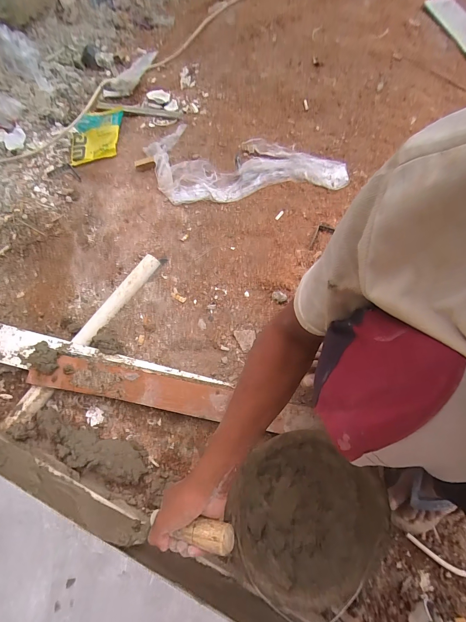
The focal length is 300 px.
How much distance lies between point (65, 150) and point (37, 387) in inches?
30.40

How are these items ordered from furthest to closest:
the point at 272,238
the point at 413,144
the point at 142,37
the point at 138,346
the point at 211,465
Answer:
the point at 142,37, the point at 272,238, the point at 138,346, the point at 211,465, the point at 413,144

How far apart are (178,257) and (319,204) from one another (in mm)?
421

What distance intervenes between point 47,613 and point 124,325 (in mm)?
484

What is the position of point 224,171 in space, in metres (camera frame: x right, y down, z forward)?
(-0.023, -0.402, 0.859)

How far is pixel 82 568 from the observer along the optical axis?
16.06 inches

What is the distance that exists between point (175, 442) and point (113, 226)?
588 millimetres

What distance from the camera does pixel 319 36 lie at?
3.397 feet

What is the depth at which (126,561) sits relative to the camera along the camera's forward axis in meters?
0.41

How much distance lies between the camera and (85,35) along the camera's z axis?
1.18 m

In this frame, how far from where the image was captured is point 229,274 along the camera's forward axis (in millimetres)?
774

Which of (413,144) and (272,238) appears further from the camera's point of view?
(272,238)

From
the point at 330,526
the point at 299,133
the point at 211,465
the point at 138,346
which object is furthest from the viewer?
the point at 299,133

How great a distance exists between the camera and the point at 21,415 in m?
0.62

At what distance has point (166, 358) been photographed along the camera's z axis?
2.292 ft

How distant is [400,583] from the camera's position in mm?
588

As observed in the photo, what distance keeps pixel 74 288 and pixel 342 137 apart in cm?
88.2

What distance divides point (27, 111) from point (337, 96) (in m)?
1.03

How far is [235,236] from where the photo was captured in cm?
79.4

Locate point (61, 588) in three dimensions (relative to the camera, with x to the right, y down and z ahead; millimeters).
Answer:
(-230, 372, 400)

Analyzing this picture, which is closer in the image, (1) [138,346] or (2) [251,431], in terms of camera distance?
(2) [251,431]

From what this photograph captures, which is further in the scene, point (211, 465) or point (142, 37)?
point (142, 37)

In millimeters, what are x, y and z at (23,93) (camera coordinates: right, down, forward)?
(-747, -777, 1063)
